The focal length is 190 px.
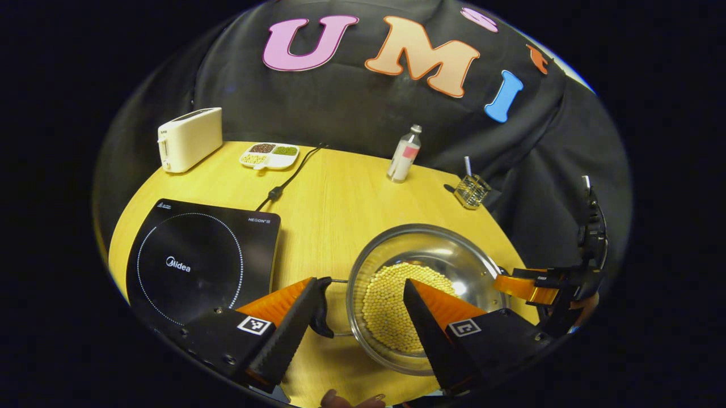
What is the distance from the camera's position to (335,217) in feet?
1.146

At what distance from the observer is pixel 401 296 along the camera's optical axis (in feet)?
0.745

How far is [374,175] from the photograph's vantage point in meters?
0.521

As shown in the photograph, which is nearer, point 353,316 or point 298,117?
point 353,316

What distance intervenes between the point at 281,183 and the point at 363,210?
0.662 feet

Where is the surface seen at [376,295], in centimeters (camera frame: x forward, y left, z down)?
(22.0, -1.7, 13.5)

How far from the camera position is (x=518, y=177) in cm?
65.9

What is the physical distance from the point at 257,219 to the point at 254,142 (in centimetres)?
47.0

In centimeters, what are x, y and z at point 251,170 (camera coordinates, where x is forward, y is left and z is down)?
(39.4, 29.1, -11.1)

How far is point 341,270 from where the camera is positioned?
0.260 m

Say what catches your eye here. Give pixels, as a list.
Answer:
- cooktop [198,260]

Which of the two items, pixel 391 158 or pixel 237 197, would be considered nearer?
pixel 237 197

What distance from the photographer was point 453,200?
0.532 meters

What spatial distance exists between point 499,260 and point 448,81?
625 millimetres

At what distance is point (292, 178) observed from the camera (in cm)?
40.9

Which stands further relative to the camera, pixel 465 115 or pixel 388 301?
pixel 465 115

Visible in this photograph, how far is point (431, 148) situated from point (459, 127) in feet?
0.499

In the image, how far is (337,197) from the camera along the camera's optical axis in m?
0.398
